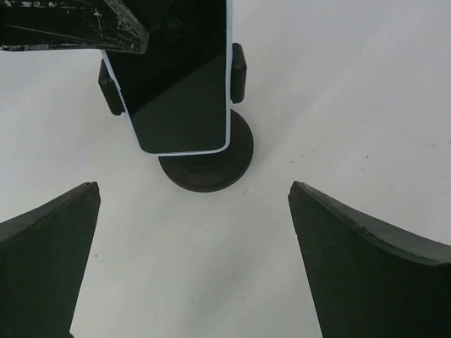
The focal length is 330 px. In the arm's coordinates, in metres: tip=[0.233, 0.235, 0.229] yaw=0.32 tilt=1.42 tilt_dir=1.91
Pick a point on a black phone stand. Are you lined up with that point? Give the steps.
Black phone stand: pixel (200, 173)
Where the gripper would land, going straight down: (224, 274)
Gap right in the image ~ -0.019 m
Gap up in the image ~ 0.100 m
Image right, in the arm's axes = (cos(yaw), sin(yaw)) = (cos(0.32), sin(0.32)) = (0.949, 0.315)
Image up, in the arm's axes = (-sin(yaw), cos(yaw)) = (-0.315, 0.949)
Move = gap right * image right + gap up * image up = -0.019 * (0.949, 0.315) + 0.100 * (-0.315, 0.949) = (-0.050, 0.089) m
Goal = tip + move = (0.233, 0.235) + (-0.050, 0.089) = (0.183, 0.324) m
Distance to move = sqrt((-0.050)**2 + 0.089**2) = 0.102 m
Lined up (within 0.02 m)? 0.102 >= 0.02, so no
